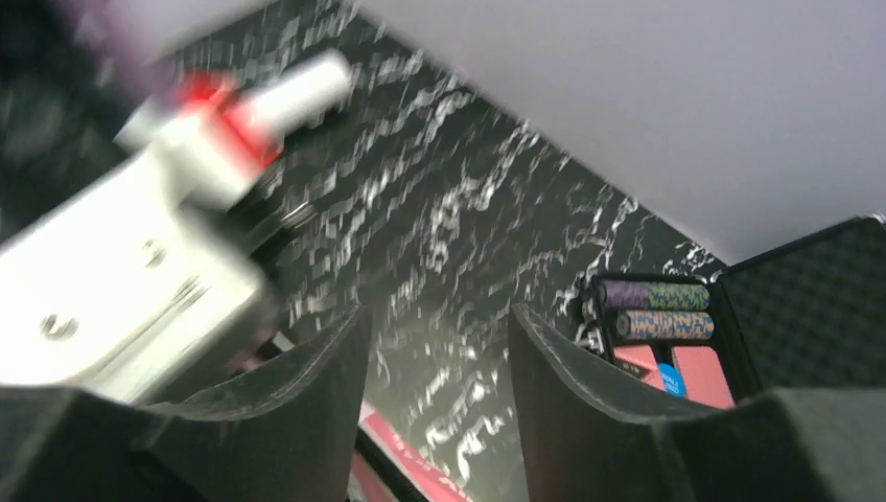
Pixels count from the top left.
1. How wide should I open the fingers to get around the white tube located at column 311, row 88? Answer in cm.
7.3
